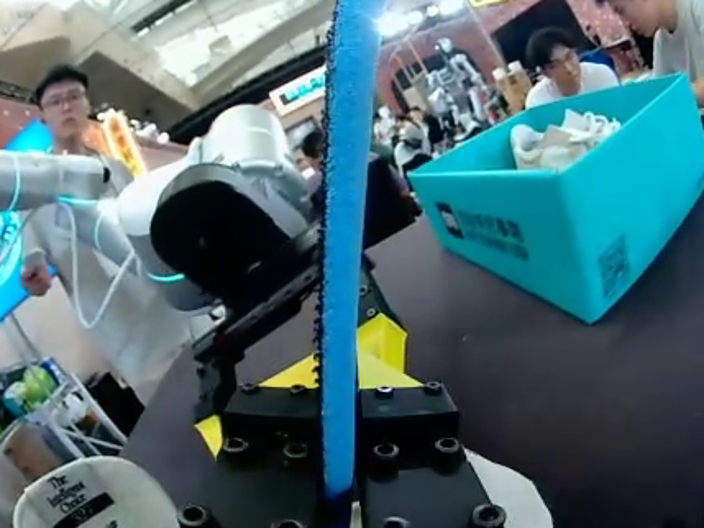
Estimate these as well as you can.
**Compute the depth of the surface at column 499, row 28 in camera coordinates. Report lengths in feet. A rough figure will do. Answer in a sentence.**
That's 16 feet.

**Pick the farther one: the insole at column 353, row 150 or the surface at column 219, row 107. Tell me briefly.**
The surface at column 219, row 107, by depth.

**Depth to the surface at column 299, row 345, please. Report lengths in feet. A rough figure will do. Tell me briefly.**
Looks like 2 feet.

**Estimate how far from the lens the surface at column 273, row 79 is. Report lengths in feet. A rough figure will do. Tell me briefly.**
21 feet.

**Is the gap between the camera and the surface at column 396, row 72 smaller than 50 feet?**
yes

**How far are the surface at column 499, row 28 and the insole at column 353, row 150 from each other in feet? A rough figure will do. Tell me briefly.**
approx 22 feet

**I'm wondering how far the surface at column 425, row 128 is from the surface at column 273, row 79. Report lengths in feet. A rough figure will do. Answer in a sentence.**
They're about 13 feet apart.

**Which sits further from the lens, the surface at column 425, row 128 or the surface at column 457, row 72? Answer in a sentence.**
It would be the surface at column 425, row 128.

